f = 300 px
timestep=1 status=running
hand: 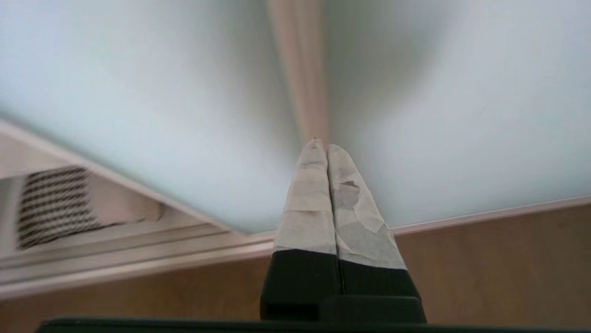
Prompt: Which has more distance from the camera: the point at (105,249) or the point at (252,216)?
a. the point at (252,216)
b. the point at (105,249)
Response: b. the point at (105,249)

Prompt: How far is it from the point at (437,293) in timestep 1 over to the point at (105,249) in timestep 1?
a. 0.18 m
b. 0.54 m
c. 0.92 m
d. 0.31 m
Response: c. 0.92 m

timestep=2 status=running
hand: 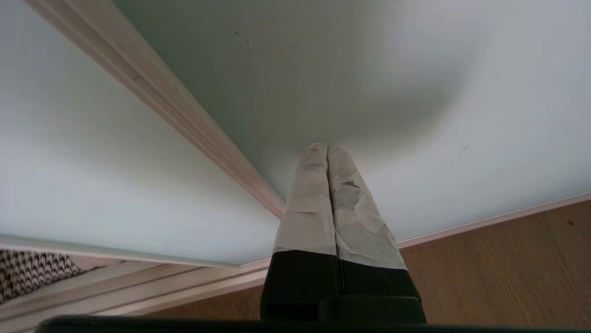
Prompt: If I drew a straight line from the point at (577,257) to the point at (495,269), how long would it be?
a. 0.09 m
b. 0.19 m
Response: b. 0.19 m

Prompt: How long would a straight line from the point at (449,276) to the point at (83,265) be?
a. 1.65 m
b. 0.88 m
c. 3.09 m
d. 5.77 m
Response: b. 0.88 m

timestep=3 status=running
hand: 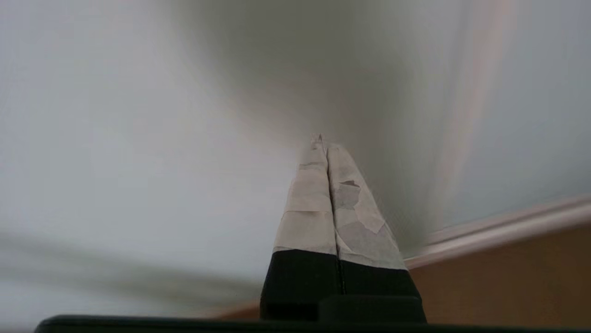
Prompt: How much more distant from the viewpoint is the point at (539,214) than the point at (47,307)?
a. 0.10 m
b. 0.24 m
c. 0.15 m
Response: c. 0.15 m

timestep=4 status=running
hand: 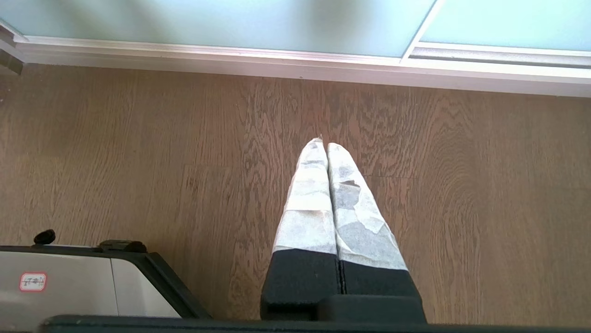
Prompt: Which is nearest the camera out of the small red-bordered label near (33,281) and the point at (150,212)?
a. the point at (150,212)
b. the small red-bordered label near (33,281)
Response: b. the small red-bordered label near (33,281)

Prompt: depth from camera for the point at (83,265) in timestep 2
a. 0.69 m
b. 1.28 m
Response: a. 0.69 m

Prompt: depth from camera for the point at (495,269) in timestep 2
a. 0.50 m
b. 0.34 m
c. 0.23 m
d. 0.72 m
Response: d. 0.72 m

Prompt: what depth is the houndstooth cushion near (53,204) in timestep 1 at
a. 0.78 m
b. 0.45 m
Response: a. 0.78 m

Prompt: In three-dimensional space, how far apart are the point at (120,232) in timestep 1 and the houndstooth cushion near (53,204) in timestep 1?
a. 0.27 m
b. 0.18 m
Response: b. 0.18 m

